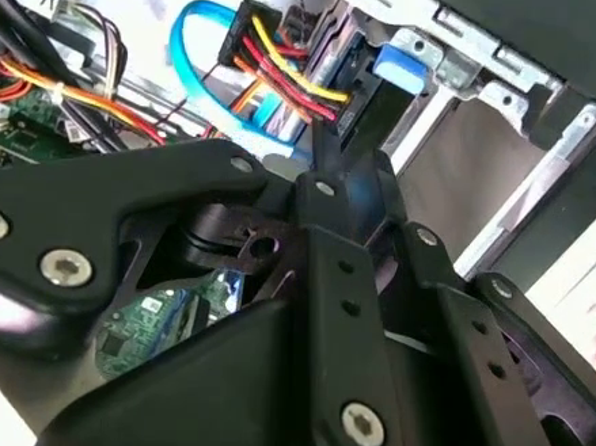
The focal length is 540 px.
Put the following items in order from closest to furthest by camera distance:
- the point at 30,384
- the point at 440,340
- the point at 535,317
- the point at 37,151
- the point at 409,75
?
1. the point at 30,384
2. the point at 440,340
3. the point at 535,317
4. the point at 409,75
5. the point at 37,151

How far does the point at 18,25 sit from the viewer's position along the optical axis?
0.710 ft

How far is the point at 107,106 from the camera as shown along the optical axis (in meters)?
0.24

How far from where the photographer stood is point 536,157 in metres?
0.18

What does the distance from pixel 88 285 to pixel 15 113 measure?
30.9cm

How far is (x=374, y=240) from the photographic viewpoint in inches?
5.14

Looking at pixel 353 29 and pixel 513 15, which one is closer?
pixel 513 15

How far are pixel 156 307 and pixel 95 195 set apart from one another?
0.34 m

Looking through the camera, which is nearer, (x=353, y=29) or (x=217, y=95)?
(x=353, y=29)

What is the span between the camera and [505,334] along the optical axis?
0.362 feet

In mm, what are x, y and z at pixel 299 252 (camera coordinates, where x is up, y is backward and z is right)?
(-5, -98, 0)

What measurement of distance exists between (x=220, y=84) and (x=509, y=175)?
7.77 inches

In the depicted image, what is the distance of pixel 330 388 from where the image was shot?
67 mm

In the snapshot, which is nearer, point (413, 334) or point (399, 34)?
point (413, 334)

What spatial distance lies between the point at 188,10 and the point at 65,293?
0.499ft

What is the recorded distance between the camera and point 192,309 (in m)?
0.37

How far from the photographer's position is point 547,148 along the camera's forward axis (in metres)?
0.17

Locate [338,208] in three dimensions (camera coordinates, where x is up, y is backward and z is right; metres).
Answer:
(0.003, -0.118, 0.009)

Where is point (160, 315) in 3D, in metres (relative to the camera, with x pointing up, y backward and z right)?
(-0.070, -0.412, -0.104)

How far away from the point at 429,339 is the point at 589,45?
109 mm

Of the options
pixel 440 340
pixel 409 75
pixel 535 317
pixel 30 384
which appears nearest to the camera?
pixel 30 384

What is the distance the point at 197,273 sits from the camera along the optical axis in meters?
0.11

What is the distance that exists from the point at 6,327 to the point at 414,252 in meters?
0.08
